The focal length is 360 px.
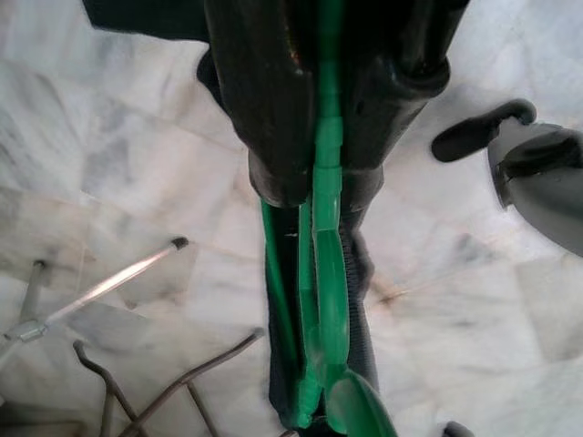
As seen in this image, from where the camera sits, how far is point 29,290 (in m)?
0.85

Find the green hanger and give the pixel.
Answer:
(328, 272)

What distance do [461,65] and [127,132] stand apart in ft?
2.32

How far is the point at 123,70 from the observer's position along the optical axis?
762 mm

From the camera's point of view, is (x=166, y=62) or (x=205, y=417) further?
(x=205, y=417)

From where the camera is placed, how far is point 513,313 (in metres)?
0.88

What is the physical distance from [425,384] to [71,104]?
1.16m

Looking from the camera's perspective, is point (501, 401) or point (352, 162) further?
point (501, 401)

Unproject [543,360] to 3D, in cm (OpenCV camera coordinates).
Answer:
(65.2, 35.9, 92.9)

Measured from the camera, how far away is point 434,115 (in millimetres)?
695

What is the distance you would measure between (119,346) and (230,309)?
39.1 centimetres

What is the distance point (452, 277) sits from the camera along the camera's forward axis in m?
0.85

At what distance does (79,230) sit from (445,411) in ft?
3.76

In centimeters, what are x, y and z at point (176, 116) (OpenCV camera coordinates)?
(-25.5, -23.1, 78.7)

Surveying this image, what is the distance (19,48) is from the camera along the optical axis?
77.7 cm

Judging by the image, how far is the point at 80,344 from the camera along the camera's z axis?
1085 millimetres

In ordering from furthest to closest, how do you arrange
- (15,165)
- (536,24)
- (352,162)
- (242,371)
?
(242,371) → (15,165) → (536,24) → (352,162)

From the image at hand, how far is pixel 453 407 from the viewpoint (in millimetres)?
1038
